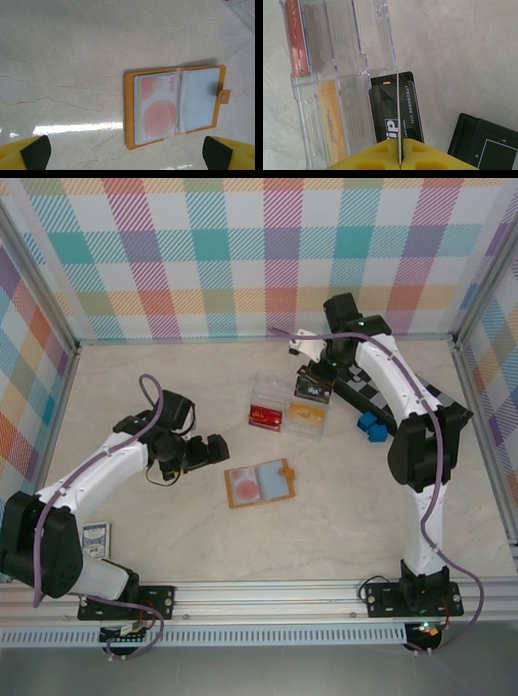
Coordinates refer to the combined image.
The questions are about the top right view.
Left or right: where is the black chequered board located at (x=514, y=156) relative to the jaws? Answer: right
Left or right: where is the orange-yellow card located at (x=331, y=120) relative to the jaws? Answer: left
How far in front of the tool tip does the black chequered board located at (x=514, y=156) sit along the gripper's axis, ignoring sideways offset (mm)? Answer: 96 millimeters
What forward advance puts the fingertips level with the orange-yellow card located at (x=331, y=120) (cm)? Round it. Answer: 12 centimeters
